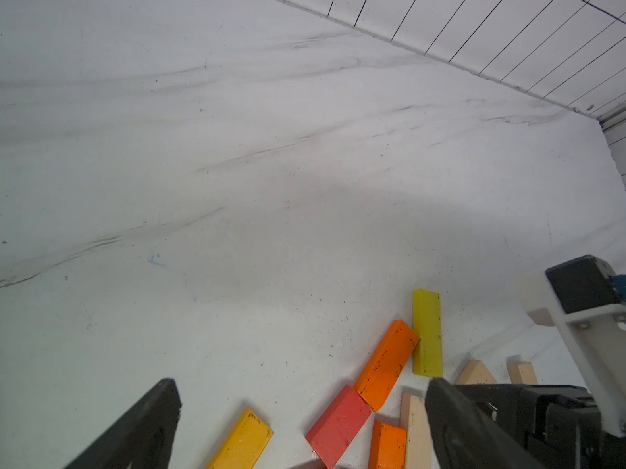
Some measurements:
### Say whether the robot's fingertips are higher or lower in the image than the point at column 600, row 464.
The robot's fingertips are higher in the image.

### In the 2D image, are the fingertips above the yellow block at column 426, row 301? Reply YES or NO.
NO.

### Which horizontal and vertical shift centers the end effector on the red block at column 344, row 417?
Slide 4.5 centimetres right and 16.1 centimetres down.

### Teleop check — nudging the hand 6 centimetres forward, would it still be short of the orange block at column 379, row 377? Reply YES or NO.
YES

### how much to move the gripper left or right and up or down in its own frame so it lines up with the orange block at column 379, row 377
To center the orange block at column 379, row 377 on the tool axis, the gripper moves 8.4 centimetres right and 15.0 centimetres down.

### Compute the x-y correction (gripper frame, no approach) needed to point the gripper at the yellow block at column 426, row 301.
Aligning the claw with the yellow block at column 426, row 301 in the end effector's frame takes 15.3 centimetres right and 11.4 centimetres down.

